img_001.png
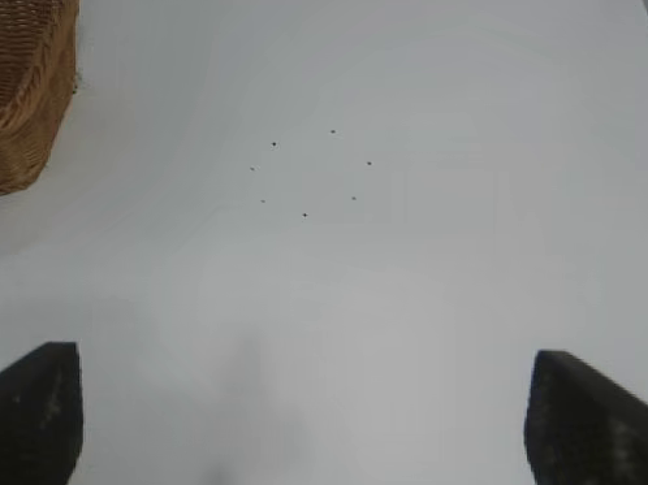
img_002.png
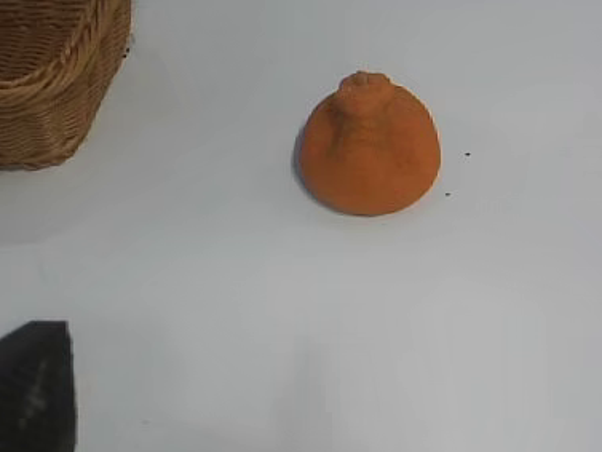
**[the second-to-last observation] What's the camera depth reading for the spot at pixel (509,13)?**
603 mm.

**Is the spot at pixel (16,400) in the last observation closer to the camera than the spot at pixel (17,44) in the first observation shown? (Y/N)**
Y.

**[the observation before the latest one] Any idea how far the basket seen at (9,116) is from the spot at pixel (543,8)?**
460 mm.

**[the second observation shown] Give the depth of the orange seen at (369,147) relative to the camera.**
444 mm.

